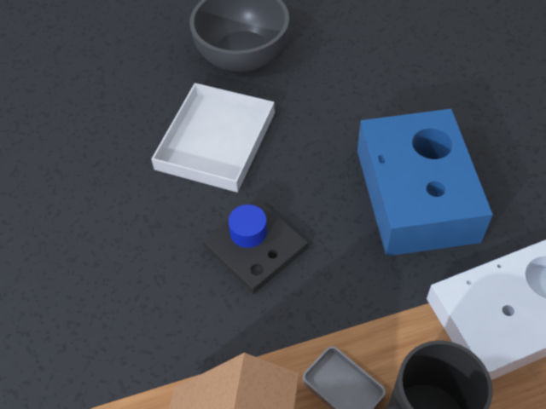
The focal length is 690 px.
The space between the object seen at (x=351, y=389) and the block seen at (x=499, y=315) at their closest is 0.08 m.
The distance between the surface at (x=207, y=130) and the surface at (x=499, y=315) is 0.37 m.
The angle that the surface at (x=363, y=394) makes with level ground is 0 degrees.
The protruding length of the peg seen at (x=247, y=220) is 0.02 m.
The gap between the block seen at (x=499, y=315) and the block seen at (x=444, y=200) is 0.03 m.
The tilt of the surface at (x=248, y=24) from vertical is 44 degrees.
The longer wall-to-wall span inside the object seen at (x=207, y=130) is 0.11 m.
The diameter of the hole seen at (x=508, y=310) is 0.01 m.
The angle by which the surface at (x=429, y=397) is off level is 0 degrees.
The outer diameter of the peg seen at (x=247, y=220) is 0.04 m.
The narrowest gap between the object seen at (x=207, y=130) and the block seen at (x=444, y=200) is 0.10 m.
